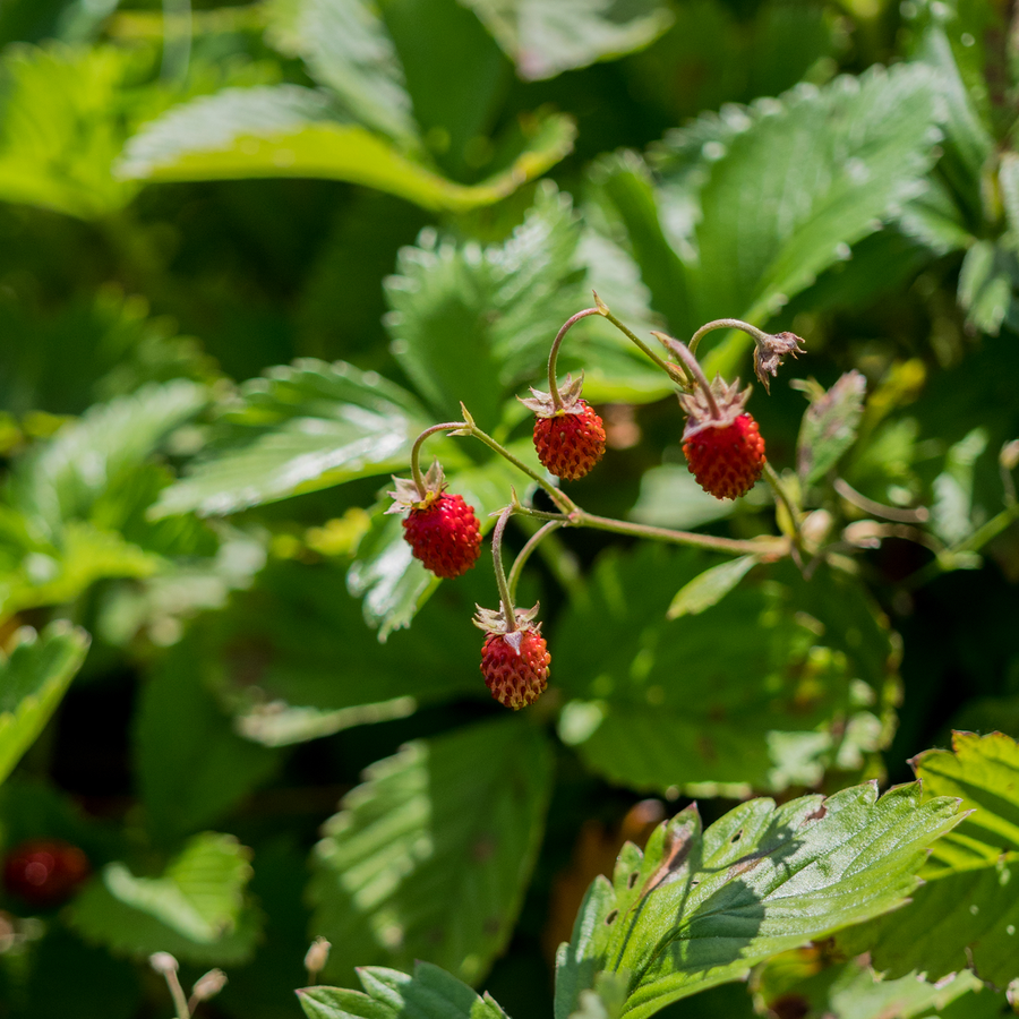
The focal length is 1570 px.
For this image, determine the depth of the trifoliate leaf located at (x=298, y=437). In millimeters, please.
225 mm

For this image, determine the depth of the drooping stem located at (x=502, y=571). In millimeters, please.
185 mm

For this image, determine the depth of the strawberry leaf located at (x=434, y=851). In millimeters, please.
240 mm

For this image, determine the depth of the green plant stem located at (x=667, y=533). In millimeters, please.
209 mm

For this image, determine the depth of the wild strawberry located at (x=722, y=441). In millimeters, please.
185 mm

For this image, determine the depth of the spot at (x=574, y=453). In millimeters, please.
188 mm

